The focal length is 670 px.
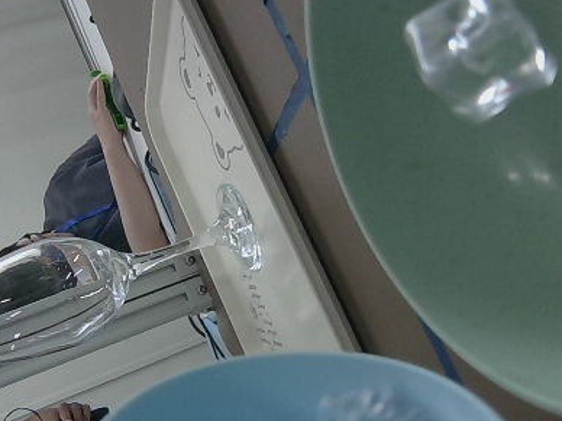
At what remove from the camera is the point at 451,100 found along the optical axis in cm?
20.5

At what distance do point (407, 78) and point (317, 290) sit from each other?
0.199 metres

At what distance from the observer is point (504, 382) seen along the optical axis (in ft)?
0.525

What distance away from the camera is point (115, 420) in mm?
171

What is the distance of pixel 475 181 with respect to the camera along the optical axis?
0.664 feet

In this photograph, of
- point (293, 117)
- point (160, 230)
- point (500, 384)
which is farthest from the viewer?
point (160, 230)

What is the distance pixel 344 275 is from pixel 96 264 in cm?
17.9

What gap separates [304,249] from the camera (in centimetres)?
38.8

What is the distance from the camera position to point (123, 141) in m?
1.382

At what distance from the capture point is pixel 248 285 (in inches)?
21.46

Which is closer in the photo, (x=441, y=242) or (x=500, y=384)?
(x=500, y=384)

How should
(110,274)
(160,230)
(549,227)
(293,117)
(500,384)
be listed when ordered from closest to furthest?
(500,384) < (549,227) < (293,117) < (110,274) < (160,230)

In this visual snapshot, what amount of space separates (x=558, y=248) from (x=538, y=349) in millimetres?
34

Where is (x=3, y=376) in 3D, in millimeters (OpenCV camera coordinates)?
(-256, 154, 604)

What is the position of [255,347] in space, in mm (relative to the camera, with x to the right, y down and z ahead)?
(-22, 118, 572)

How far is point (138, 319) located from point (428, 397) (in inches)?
20.14

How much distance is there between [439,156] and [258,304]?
13.77 inches

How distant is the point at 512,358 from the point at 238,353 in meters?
0.509

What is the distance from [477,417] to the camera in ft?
0.534

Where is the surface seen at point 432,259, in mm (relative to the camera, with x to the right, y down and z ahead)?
(43, 14, 195)

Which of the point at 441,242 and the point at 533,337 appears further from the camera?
the point at 441,242

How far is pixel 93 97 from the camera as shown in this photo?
136.6cm

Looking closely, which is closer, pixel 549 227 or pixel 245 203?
pixel 549 227
